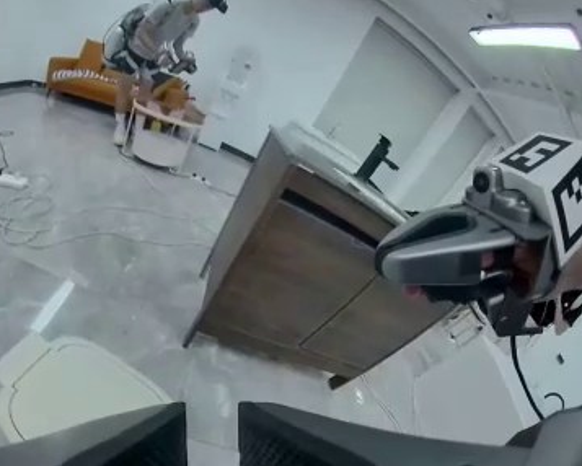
Which is farther away in this picture, the spot at pixel (64, 92) or the spot at pixel (429, 390)?
Answer:
That's the spot at pixel (64, 92).
Give me the depth of the spot at pixel (291, 404).
Answer:
Somewhere near 0.89 meters.
Does the camera see the spot at pixel (291, 131) from a shorter distance than the spot at pixel (240, 62)? Yes or no?
Answer:
No.
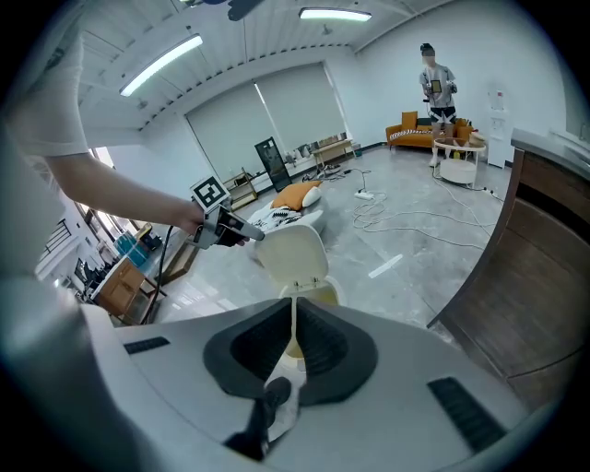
Which is farther away in this picture, the spot at pixel (293, 241) or the spot at pixel (169, 282)?
Answer:
That's the spot at pixel (169, 282).
Give me the depth of the spot at pixel (356, 229).
Answer:
Somewhere near 1.15 meters.
Does the camera see the spot at pixel (241, 204) from a shorter distance than the spot at pixel (383, 164)? Yes or no?
Answer:
No.
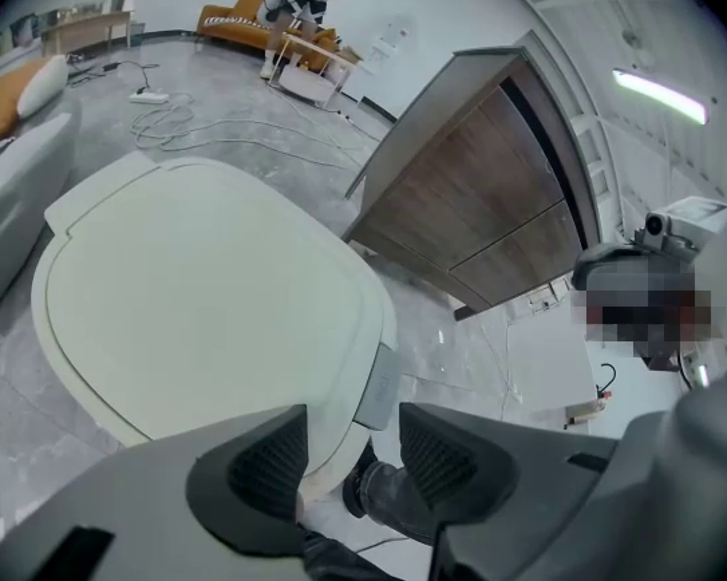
Which is farther away in this picture, the spot at pixel (449, 279) or the spot at pixel (449, 308)?
Answer:
That's the spot at pixel (449, 308).
Give me the depth of the spot at pixel (455, 166).
Answer:
Somewhere near 0.42 meters.
Does the camera see the spot at pixel (477, 198) from a shorter distance than the spot at pixel (477, 253)? Yes or no?
Answer:
Yes.
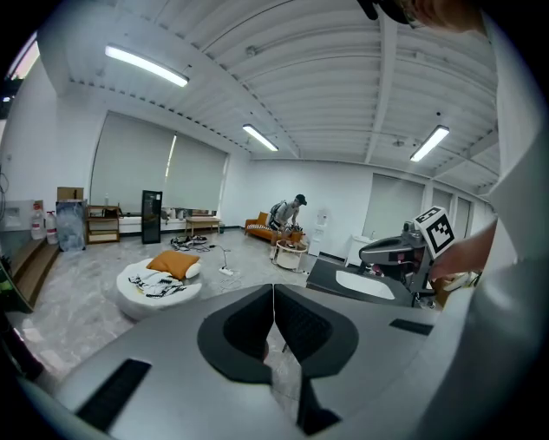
Which is farther away in this picture, the spot at pixel (167, 276) or the spot at pixel (298, 248)?
Answer:
That's the spot at pixel (298, 248).
Give me the depth of the spot at pixel (228, 137).
Answer:
Somewhere near 3.51 meters.
